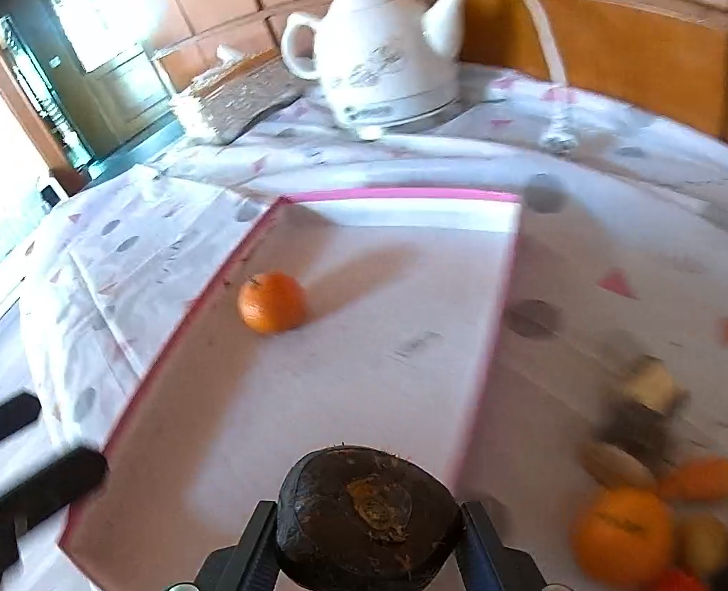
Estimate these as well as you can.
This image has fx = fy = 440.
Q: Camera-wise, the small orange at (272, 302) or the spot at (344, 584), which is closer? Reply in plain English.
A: The nearer one is the spot at (344, 584).
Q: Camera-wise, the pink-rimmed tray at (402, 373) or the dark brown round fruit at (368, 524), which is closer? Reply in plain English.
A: The nearer one is the dark brown round fruit.
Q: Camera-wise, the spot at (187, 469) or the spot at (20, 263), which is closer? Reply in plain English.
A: The nearer one is the spot at (187, 469).
